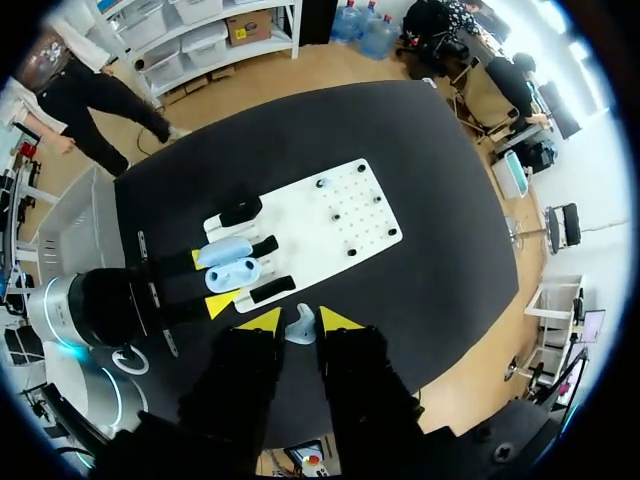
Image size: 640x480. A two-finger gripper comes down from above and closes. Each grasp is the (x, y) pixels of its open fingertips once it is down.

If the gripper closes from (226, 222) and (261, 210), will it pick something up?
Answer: No

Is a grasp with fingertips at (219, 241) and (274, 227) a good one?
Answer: No

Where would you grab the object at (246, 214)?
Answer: [[219, 226], [266, 202]]

